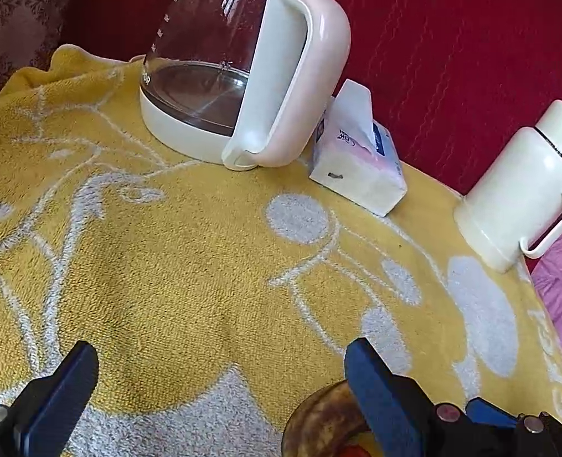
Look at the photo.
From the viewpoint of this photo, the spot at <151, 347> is 14.8 cm away.
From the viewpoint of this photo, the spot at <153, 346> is 14.9 cm away.
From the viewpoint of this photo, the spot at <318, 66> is 18.2 cm away.
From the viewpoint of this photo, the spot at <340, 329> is 21.0 cm away.
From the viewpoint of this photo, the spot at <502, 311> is 33.1 cm away.
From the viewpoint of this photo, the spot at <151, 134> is 27.5 cm away.
